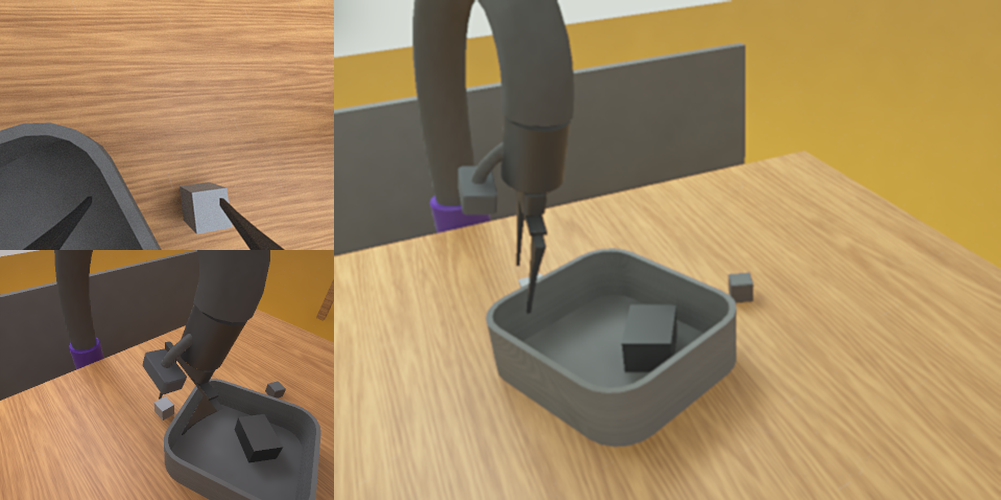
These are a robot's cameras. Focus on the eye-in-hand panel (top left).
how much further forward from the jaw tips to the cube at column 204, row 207 approximately 3.1cm
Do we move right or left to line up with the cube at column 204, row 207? right
